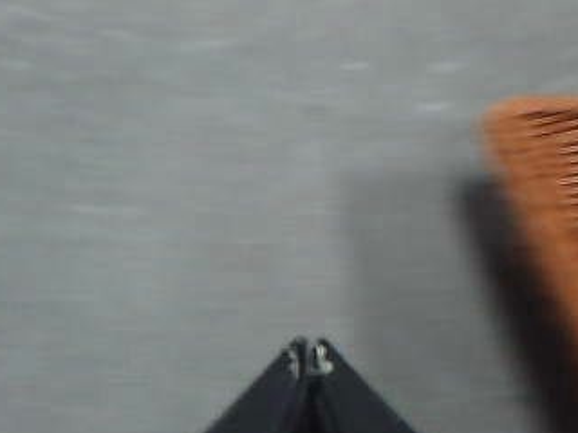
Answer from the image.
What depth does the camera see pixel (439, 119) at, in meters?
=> Pixel (439, 119) sits about 0.511 meters away.
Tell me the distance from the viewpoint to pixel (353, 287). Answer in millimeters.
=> The camera is 360 millimeters from pixel (353, 287).
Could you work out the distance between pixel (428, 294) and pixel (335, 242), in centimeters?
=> Approximately 5.6 centimeters.
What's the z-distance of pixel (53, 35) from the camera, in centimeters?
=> Its depth is about 62.2 centimeters.
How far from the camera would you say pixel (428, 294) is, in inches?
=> Pixel (428, 294) sits about 14.1 inches away.
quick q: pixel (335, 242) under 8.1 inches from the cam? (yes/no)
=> No
